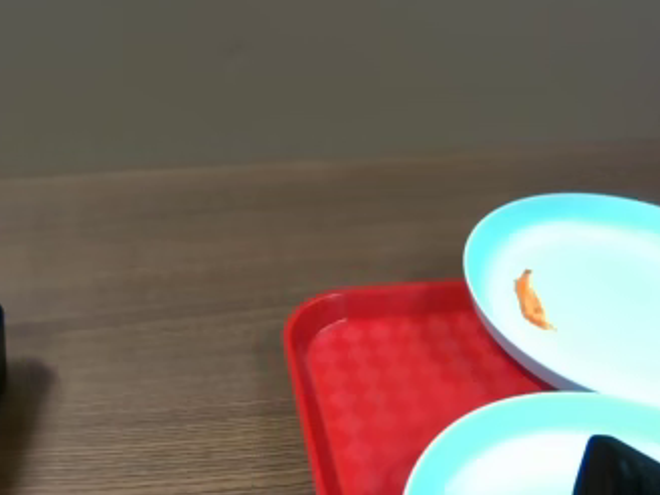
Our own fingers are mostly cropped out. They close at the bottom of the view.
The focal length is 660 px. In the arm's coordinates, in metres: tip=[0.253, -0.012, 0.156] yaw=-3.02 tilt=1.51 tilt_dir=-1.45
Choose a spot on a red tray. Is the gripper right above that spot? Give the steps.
Red tray: at (397, 361)
Going straight down, the gripper lands: below the image
Error right in the image ≈ 0.076 m
Error up in the image ≈ 0.220 m
Image right, in the arm's axes = (cos(yaw), sin(yaw)) = (cos(-3.02), sin(-3.02)) = (-0.993, -0.121)
Image up, in the arm's axes = (-sin(yaw), cos(yaw)) = (0.121, -0.993)
Move = error right · image right + error up · image up = 0.076 · (-0.993, -0.121) + 0.220 · (0.121, -0.993) = (-0.049, -0.228) m
New position = tip + move = (0.253, -0.012) + (-0.049, -0.228) = (0.204, -0.240) m
Length of the move = √((-0.049)² + (-0.228)²) = 0.233 m
Lined up (within 0.02 m)? 0.233 ≥ 0.02, so no
